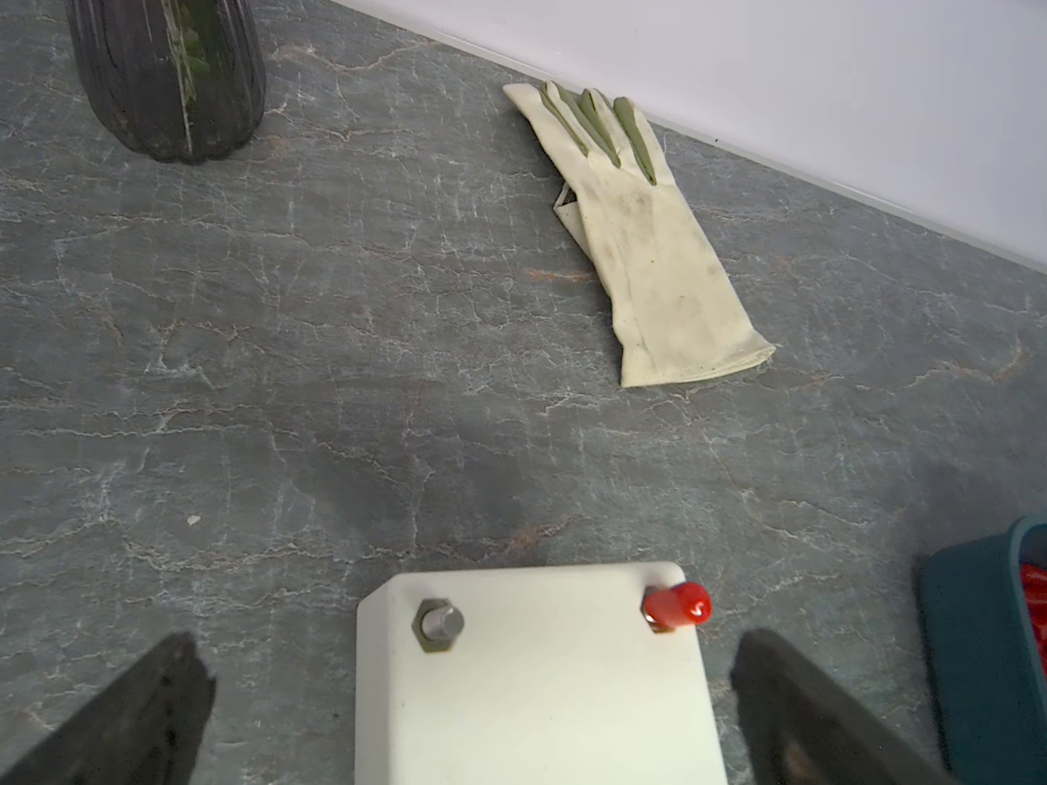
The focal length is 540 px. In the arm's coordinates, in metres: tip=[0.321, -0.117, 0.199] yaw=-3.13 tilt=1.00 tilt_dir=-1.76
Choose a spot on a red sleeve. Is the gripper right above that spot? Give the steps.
Red sleeve: at (675, 607)
Spot straight below the gripper: (381, 669)
Gap right in the picture ≈ 0.093 m
Gap up in the picture ≈ 0.016 m
Picture right, in the arm's axes = (cos(yaw), sin(yaw)) = (cos(-3.13), sin(-3.13)) = (-1.000, -0.012)
Picture up, in the arm's axes = (-sin(yaw), cos(yaw)) = (0.012, -1.000)
Move = gap right × picture right + gap up × picture up = 0.093 × (-1.000, -0.012) + 0.016 × (0.012, -1.000) = (-0.093, -0.017) m
New position = tip + move = (0.321, -0.117) + (-0.093, -0.017) = (0.228, -0.134) m
Distance to move = √((-0.093)² + (-0.017)²) = 0.095 m
Lined up (within 0.02 m)? 0.095 ≥ 0.02, so no
